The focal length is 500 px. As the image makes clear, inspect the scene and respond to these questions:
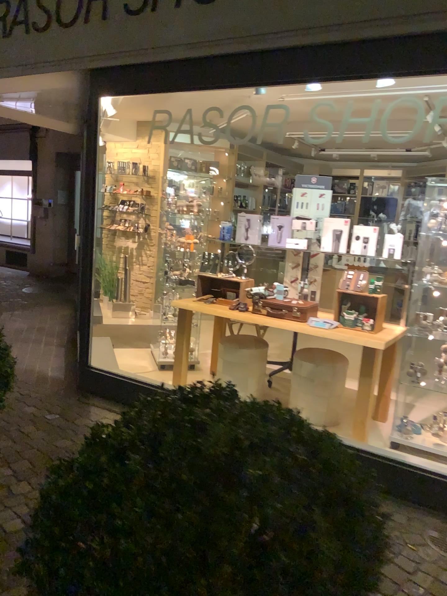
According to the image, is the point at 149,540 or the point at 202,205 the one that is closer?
the point at 149,540

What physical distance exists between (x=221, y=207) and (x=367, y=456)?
248cm

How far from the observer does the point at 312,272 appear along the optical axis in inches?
152

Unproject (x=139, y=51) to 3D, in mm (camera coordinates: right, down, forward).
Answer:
(-543, -1572, 3252)

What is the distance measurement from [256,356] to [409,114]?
2.12 metres

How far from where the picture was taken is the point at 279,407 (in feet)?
4.57

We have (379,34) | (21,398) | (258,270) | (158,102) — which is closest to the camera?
(379,34)

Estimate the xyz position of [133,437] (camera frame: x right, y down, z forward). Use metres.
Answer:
(-0.20, 0.33, 1.12)

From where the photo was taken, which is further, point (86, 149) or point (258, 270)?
point (258, 270)

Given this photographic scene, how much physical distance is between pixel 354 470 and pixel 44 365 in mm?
3725

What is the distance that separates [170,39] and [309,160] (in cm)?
118

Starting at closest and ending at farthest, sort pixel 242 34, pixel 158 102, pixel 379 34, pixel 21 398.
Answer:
pixel 379 34
pixel 242 34
pixel 158 102
pixel 21 398

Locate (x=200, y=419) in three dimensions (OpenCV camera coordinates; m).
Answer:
(-0.05, 0.30, 1.15)

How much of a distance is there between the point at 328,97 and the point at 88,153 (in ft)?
5.90

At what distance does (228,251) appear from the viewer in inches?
161

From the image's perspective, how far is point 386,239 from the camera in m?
3.57

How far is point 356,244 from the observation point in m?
3.66

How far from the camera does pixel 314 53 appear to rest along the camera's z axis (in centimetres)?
269

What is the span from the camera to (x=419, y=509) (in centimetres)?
254

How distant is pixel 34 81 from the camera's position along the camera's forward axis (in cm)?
387

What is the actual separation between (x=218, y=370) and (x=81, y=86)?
92.9 inches

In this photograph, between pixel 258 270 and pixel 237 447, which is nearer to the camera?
pixel 237 447

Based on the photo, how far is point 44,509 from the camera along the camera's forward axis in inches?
43.7
